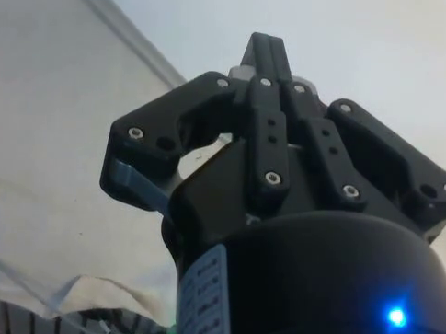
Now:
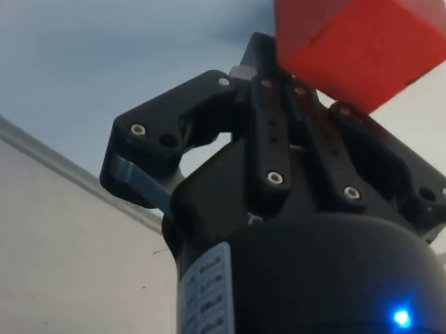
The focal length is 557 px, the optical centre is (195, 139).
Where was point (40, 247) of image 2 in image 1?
[96, 142]
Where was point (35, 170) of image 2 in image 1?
[112, 53]
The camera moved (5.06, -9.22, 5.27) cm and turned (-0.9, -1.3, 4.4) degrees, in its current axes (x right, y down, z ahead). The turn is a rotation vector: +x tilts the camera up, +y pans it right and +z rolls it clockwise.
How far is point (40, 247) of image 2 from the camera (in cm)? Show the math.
Match in image 1: (96, 142)
Lens distortion: small
With the camera's turn undone = (96, 142) rotated by (0.9, 1.3, -4.4) degrees = (109, 140)
Disparity in y = 140 - 247 = -107 px
Pixels from centre = 140 - 139 = 1 px
Depth = (focal length * move down - pixels from centre * move ahead) / disparity = (557 * (-9.22) - 1 * 5.27) / (-107) = (-5135.54 - 5.27) / (-107) = -5140.81 / (-107) = 48.0 cm
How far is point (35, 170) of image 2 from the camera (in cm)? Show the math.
Match in image 1: (112, 53)
Lens distortion: small
With the camera's turn undone = (112, 53) rotated by (0.9, 1.3, -4.4) degrees = (118, 50)
Disparity in y = 50 - 170 = -120 px
Pixels from centre = 50 - 139 = -89 px
Depth = (focal length * move down - pixels from centre * move ahead) / disparity = (557 * (-9.22) - (-89) * 5.27) / (-120) = (-5135.54 - (-469.03)) / (-120) = -4666.51 / (-120) = 38.9 cm
